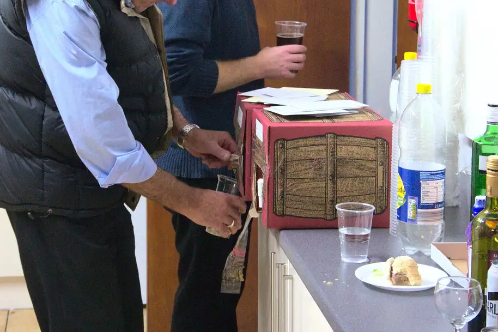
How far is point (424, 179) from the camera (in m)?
1.53
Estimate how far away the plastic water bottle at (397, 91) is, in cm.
196.7
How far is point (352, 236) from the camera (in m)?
1.51
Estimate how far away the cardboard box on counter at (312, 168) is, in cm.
169.3
